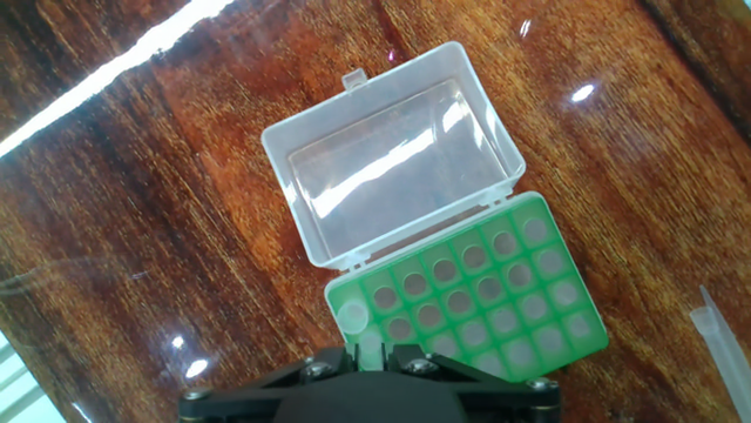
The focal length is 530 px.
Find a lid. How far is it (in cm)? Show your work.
Location: (397, 154)
Opposite edges: (287, 201), (490, 105)
Size in the image = √((490 - 287)² + (201 - 105)²) = 225 px
Actual size ≈ 16.0 cm
Distance = focal length × actual size / size in the image = 530 × 16.0 / 225 = 37.7 cm
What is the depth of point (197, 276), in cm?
41.0
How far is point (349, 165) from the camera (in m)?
0.40
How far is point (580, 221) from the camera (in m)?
0.40
